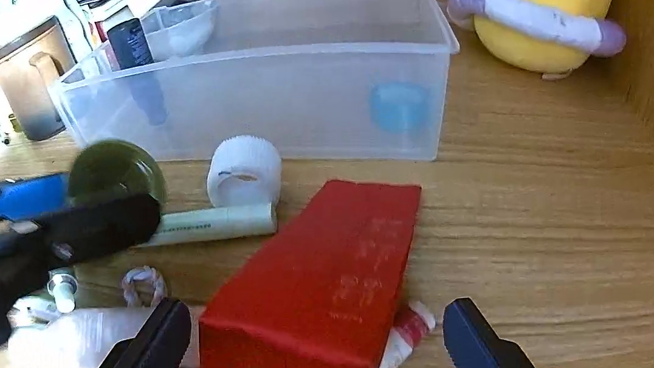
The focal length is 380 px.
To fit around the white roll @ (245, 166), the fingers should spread 3.6cm.
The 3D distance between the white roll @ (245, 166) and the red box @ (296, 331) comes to 9.6cm.
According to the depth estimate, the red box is 10.1cm from the camera.
